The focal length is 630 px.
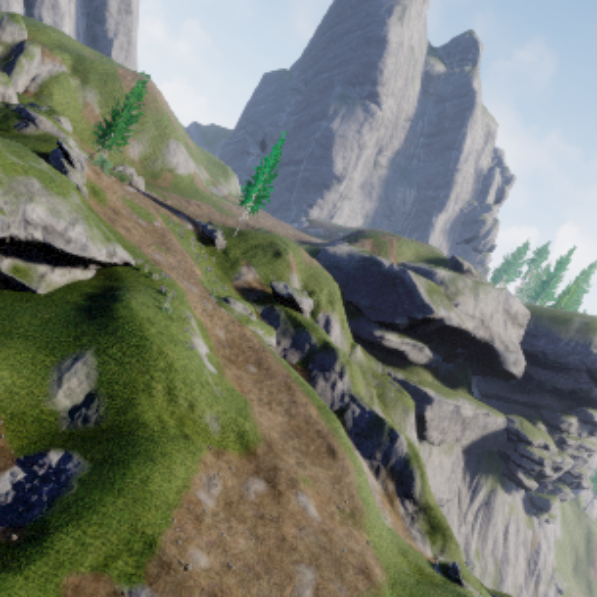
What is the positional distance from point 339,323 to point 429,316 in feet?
32.7

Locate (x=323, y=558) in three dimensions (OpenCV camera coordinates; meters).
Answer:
(1.03, 11.21, 26.20)

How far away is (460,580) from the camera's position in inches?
1270

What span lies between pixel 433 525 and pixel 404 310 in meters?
28.7

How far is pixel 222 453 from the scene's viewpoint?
97.2 feet

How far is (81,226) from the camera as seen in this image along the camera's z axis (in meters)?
35.9

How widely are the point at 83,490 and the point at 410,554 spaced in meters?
18.7

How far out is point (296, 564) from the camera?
2488 cm

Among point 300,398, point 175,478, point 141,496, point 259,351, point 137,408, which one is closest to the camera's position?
point 141,496

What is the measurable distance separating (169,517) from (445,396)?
174 ft

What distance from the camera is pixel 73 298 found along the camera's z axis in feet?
111

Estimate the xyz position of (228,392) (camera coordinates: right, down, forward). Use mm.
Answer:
(-3976, 5279, 33959)

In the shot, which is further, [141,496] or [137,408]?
[137,408]

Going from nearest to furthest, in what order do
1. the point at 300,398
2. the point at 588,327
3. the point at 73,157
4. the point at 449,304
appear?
the point at 300,398 → the point at 73,157 → the point at 449,304 → the point at 588,327

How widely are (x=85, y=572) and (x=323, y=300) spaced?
154 feet

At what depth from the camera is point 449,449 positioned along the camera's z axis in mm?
75026

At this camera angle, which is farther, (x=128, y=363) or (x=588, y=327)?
(x=588, y=327)

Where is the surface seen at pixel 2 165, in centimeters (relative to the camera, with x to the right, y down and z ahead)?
(-1662, -740, 3397)

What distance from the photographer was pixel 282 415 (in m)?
36.3

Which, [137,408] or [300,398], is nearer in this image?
[137,408]

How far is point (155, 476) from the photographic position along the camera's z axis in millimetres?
24517

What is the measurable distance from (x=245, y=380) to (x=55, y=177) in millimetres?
16857

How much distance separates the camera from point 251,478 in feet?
95.6
